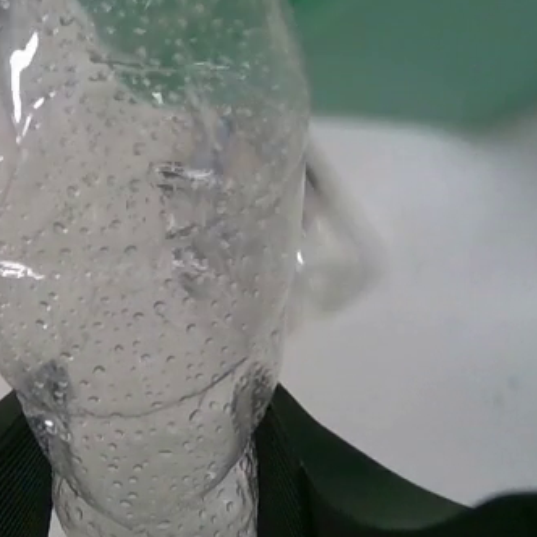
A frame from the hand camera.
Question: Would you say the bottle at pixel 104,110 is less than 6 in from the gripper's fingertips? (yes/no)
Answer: Yes.

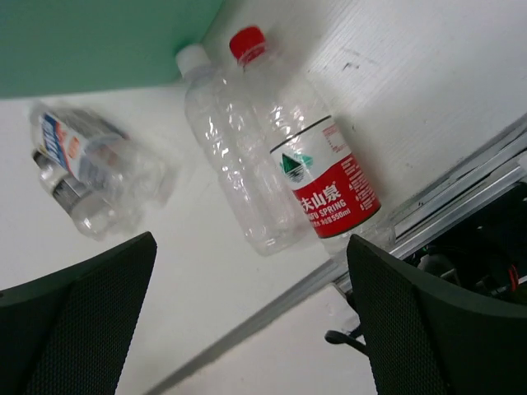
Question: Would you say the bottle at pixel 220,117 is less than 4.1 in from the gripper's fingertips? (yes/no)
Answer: No.

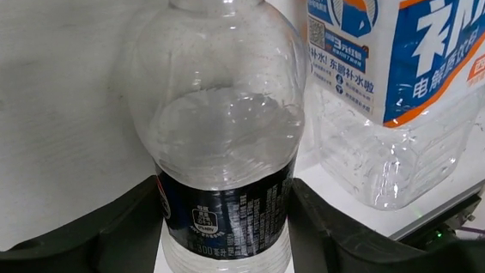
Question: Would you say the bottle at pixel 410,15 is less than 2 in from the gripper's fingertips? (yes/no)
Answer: No.

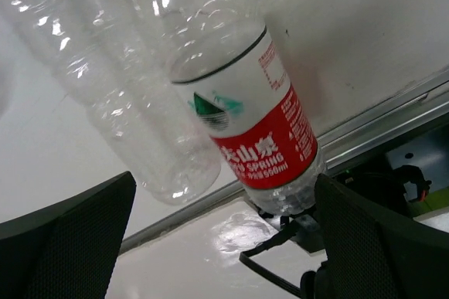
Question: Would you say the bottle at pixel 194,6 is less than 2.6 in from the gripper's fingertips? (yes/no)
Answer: No.

